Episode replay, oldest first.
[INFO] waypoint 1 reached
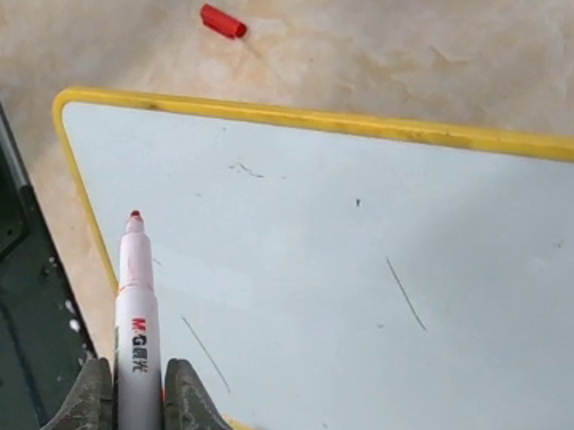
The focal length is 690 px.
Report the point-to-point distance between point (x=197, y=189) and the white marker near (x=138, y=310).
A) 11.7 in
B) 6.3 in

B

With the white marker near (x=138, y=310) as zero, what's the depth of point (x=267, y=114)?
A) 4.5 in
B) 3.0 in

A

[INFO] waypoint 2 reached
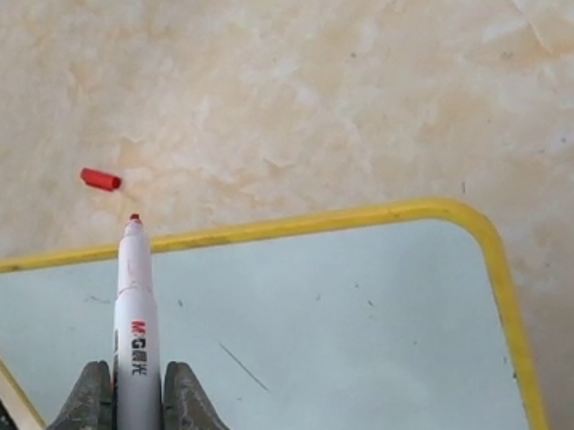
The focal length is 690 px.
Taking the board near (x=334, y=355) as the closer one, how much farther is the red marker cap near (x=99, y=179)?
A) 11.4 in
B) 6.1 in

A

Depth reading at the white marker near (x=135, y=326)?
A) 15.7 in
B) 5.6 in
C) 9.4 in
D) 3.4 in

B

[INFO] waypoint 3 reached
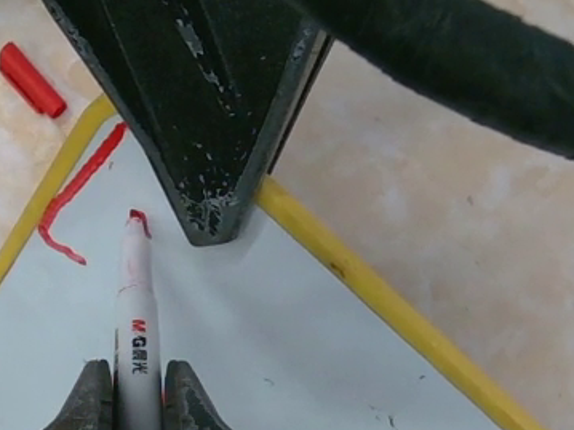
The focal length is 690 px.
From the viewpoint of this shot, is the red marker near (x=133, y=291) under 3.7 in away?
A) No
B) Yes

A

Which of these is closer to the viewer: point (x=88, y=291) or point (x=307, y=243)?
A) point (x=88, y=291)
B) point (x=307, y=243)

B

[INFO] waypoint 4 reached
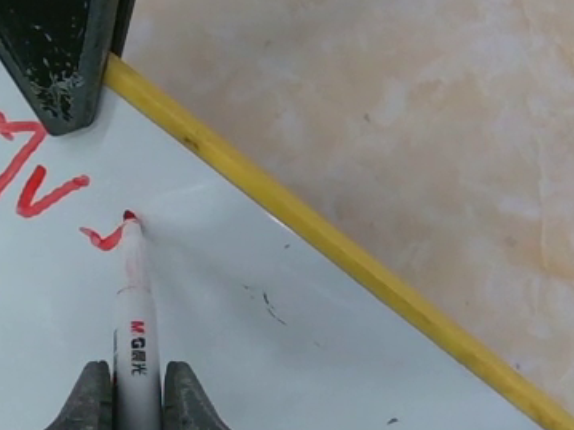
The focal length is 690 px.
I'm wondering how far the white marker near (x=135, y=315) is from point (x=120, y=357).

0.5 in.

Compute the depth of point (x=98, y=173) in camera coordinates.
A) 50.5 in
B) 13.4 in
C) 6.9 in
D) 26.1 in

C

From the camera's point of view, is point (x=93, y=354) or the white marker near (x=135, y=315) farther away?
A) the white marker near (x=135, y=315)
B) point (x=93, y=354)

B

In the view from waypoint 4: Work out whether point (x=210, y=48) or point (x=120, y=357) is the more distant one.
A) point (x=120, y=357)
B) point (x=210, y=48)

B

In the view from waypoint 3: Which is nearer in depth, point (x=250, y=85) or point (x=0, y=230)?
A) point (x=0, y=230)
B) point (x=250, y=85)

B

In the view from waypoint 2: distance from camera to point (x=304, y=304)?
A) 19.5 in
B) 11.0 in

B

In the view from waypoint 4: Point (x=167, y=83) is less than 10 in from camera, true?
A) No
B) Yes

A

